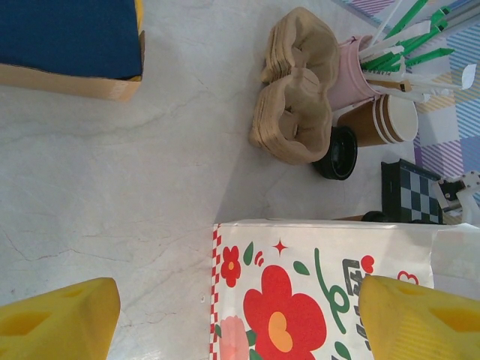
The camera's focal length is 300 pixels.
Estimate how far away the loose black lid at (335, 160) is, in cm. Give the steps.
Physical size ≈ 9.4 cm
Endpoints: (326, 178), (352, 131)
Apparent size = √((352 − 326)² + (178 − 131)²) = 54 px
Depth = focal length × physical size ÷ apparent size = 300 × 9.4 ÷ 54 = 52.2 cm
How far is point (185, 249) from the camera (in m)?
0.360
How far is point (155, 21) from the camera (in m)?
0.375
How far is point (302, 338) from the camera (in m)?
0.240
